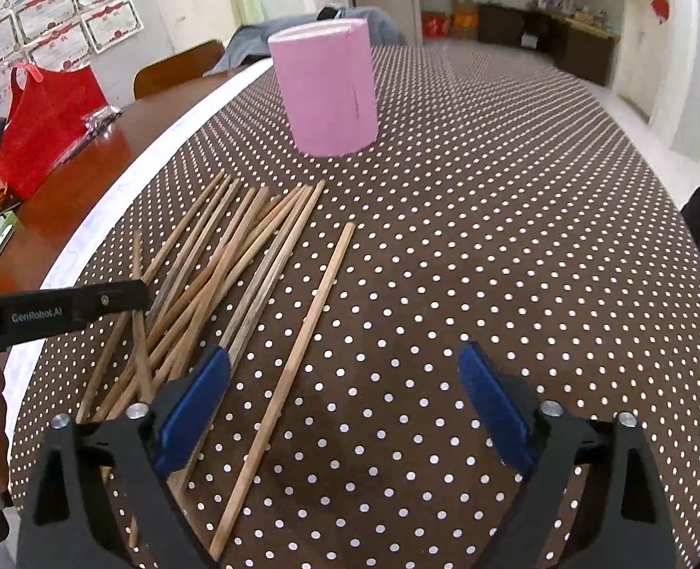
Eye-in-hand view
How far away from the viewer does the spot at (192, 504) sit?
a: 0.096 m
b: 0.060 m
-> a
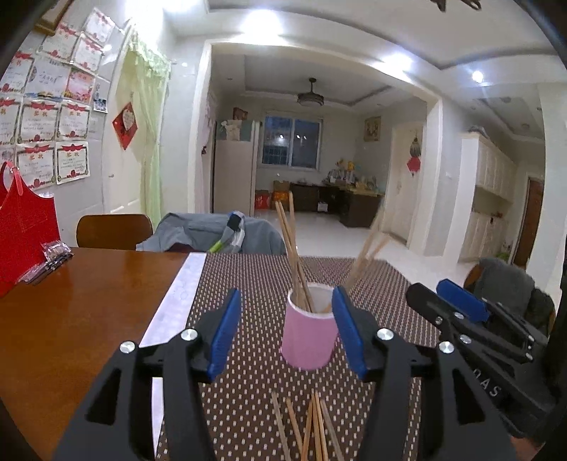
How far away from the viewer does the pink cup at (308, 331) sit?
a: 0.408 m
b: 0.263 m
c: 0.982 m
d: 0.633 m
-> b
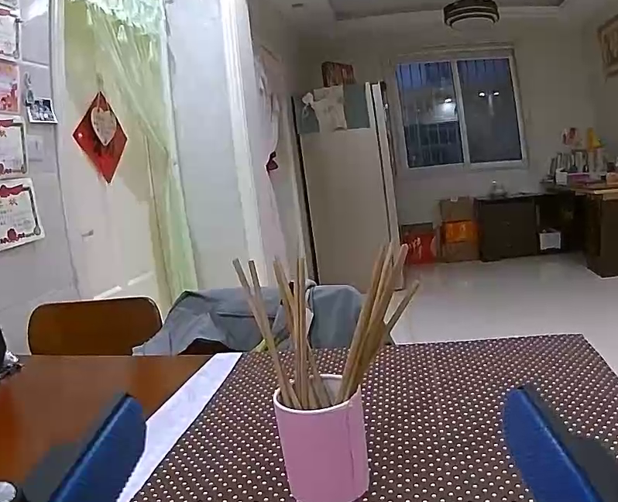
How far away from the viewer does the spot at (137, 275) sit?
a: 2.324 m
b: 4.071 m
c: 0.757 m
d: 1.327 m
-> a
